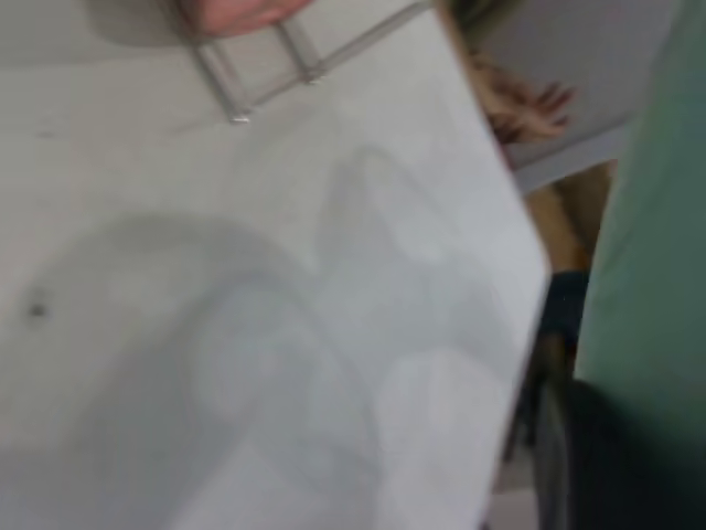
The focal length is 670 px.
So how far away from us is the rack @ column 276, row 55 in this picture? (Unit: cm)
Depth: 38.9 cm.

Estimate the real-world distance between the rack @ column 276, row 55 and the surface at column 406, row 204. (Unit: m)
Around 0.144 m, point to point.

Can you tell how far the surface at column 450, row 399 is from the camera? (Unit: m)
I'd say 0.452 m.

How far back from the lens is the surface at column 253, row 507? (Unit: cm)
Its depth is about 27.9 cm.

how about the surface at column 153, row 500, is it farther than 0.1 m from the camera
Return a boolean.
true

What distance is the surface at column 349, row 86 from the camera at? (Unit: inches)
The depth is 18.0 in.

